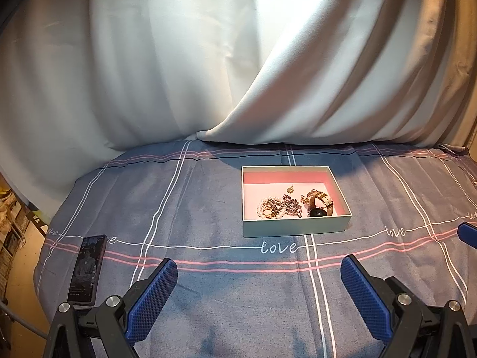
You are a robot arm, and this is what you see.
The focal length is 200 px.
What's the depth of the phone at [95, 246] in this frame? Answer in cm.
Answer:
It's about 32.0 centimeters away.
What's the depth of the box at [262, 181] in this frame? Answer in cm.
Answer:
It's about 46.8 centimeters away.
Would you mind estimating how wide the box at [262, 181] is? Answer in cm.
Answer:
That'd be about 21.4 centimeters.
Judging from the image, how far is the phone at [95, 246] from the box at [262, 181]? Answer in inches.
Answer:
Estimated: 16.0 inches.
